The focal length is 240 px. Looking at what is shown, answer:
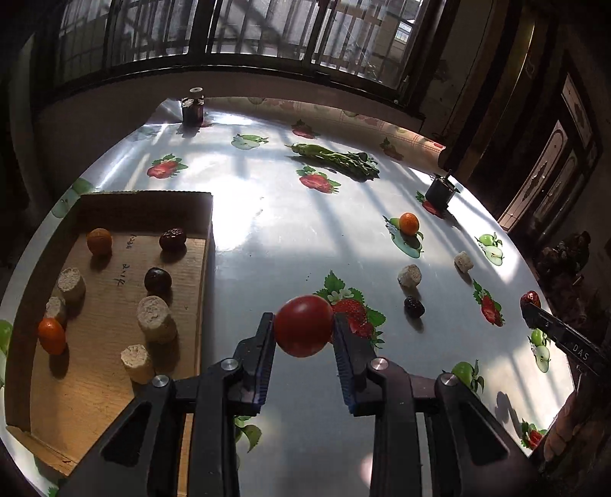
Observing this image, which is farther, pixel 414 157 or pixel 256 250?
pixel 414 157

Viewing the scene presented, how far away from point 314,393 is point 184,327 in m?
0.122

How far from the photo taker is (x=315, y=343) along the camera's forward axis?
4.26 inches

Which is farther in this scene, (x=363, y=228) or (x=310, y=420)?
(x=363, y=228)

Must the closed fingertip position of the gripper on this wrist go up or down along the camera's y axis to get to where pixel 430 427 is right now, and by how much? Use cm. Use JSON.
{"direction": "down", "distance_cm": 2.2}

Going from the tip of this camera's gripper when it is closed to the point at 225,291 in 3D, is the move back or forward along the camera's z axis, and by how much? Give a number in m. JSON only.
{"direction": "forward", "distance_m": 0.082}

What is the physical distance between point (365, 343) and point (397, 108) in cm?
143.4

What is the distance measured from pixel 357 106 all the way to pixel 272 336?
1337mm

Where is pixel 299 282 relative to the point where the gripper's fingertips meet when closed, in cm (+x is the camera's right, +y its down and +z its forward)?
(-0.5, -0.9, 10.9)

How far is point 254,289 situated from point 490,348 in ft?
1.059

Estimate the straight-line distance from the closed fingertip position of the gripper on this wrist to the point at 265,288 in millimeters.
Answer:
102

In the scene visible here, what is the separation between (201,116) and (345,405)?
64.2 centimetres

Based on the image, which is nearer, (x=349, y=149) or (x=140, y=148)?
(x=140, y=148)

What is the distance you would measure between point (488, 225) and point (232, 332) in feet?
1.903

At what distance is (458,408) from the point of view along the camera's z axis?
48 millimetres

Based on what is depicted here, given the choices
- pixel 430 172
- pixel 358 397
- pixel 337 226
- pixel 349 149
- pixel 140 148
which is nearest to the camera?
pixel 358 397

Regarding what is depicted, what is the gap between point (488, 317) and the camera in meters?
0.270

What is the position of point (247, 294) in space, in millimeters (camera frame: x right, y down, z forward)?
(-54, 35, 216)

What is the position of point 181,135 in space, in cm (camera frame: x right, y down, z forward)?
(-27.3, -27.0, 42.0)

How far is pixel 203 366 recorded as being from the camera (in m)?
0.161

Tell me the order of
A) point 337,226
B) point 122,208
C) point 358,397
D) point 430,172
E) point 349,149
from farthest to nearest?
point 430,172 → point 349,149 → point 337,226 → point 122,208 → point 358,397

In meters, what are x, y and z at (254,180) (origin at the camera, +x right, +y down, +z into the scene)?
(-0.077, -0.119, 0.344)

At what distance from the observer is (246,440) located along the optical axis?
0.130m

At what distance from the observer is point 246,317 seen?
7.88 inches

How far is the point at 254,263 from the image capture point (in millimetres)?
242

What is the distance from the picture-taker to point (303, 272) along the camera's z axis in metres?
0.249

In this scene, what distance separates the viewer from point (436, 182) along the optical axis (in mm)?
434
